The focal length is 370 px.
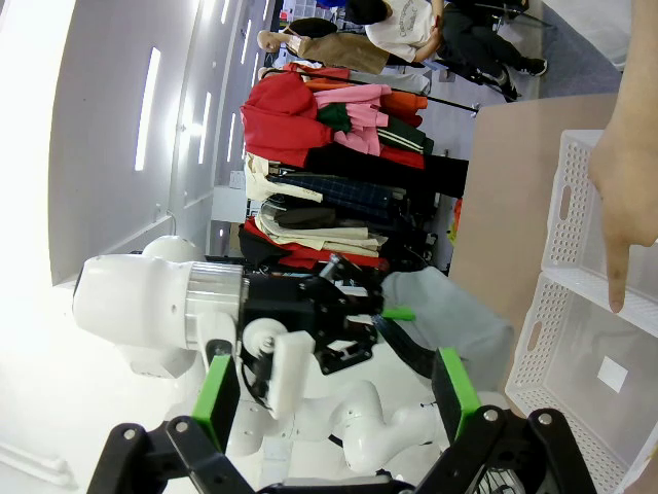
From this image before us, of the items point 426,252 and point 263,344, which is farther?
point 426,252

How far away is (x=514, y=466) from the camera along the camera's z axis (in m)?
0.084

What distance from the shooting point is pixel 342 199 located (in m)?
1.803

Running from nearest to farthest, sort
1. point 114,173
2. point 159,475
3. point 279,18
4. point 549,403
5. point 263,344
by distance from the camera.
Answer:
point 159,475 → point 263,344 → point 549,403 → point 114,173 → point 279,18

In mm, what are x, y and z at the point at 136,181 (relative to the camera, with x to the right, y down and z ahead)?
(-1564, -574, 2638)

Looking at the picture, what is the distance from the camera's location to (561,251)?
0.483 metres

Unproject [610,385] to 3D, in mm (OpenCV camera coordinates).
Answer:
(380, 180, 389)

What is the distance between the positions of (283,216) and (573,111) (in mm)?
1438

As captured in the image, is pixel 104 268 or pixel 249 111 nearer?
pixel 104 268

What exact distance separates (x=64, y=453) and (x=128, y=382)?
892 mm

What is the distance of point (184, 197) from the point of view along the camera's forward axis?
389.7 centimetres

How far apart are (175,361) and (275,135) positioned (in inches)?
58.43

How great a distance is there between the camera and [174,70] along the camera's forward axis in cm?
294.3

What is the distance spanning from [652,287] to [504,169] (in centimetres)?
43.7

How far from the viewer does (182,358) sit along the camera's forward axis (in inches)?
14.50

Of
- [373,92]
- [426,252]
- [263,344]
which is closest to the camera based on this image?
[263,344]

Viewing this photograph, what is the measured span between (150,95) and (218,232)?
2.626m

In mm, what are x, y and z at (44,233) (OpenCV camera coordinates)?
(-1531, -112, 1558)

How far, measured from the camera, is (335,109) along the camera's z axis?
5.346 feet

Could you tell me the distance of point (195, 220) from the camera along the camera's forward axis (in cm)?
435.6

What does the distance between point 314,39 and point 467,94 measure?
1.325 meters

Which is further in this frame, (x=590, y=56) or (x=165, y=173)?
(x=165, y=173)

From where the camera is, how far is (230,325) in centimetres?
31.2
